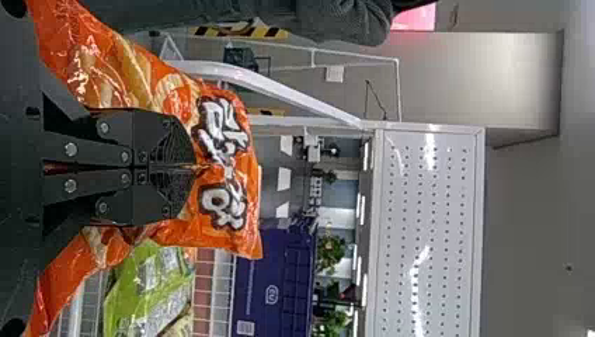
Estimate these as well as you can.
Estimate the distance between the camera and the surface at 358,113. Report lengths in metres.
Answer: approx. 2.2 m
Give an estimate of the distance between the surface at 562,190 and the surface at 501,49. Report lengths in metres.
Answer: approx. 1.0 m
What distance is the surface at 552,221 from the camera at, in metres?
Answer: approx. 2.0 m
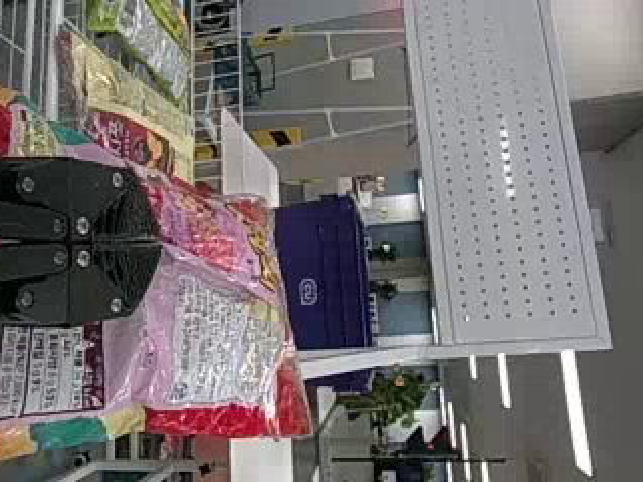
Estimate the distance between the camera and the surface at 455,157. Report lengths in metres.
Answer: approx. 0.6 m
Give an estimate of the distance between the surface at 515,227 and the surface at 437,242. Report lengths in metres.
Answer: approx. 0.1 m
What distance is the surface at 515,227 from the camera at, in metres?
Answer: approx. 0.6 m
